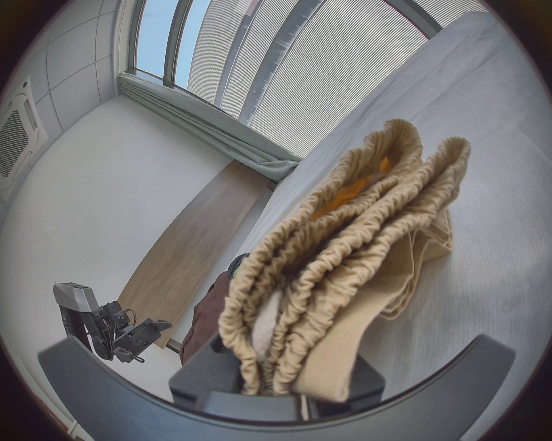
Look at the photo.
<question>Less than 130 centimetres between the lens and the surface at 167,333? Format: JSON</question>
<answer>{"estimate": true}</answer>
<question>distance from camera to the surface at 158,159? In centimetres, please. Format: JSON</question>
<answer>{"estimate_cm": 99.0}</answer>
<question>what is distance of the surface at 164,144 to the camera
In centimetres, please. Format: JSON</question>
<answer>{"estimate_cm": 105.6}</answer>
<question>Is the surface at 237,181 nearer to the point the photo was taken from than the surface at 235,245? Format: JSON</question>
<answer>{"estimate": false}</answer>
<question>What's the camera's distance to the surface at 231,252? In centimetres, please. Format: JSON</question>
<answer>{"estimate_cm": 96.8}</answer>
<question>I'm checking: the surface at 223,98 further than 60 centimetres from the camera? Format: JSON</question>
<answer>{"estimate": true}</answer>
